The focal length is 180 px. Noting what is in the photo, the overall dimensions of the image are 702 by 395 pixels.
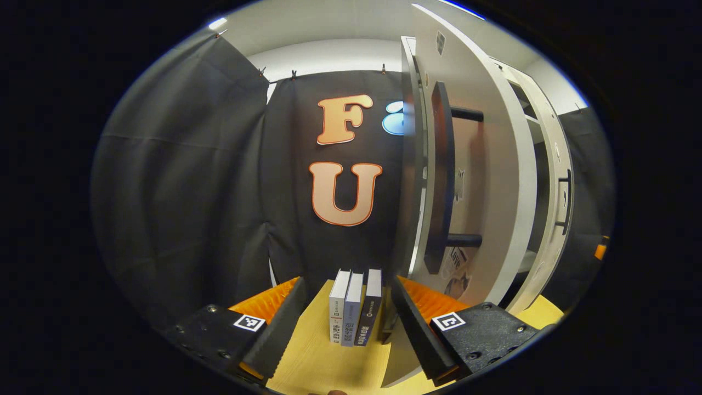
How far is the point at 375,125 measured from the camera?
74.5cm

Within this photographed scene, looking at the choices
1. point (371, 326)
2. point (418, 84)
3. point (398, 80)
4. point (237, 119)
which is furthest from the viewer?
point (398, 80)

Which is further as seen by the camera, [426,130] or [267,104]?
[267,104]

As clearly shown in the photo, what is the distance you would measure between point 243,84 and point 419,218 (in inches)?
39.56

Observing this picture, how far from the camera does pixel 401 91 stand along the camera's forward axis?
735mm

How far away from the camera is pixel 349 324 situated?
33.9 cm

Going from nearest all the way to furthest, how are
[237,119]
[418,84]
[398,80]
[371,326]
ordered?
1. [418,84]
2. [371,326]
3. [237,119]
4. [398,80]

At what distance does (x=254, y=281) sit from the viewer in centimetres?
67.0

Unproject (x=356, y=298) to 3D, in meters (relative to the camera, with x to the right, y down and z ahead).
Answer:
(0.014, 0.240, 0.328)

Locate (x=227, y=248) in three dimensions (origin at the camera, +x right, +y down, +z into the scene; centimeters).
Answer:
(-49.9, 22.0, 57.0)

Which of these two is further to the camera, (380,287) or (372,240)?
(372,240)

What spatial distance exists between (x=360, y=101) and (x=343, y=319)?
1.00m

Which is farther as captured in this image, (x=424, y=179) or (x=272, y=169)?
(x=272, y=169)

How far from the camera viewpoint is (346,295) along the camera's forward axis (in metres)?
0.34

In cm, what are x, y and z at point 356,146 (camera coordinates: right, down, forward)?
(3.2, -28.0, 75.6)

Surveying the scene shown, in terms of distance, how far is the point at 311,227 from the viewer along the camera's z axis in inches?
31.57

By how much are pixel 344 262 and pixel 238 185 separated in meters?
0.62

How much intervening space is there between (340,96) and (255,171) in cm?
62.0

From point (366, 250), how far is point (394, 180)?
37.7 centimetres

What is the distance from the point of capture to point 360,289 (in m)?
0.37

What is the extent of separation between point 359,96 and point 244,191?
0.77 m

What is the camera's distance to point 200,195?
0.46m

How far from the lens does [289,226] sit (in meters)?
0.80
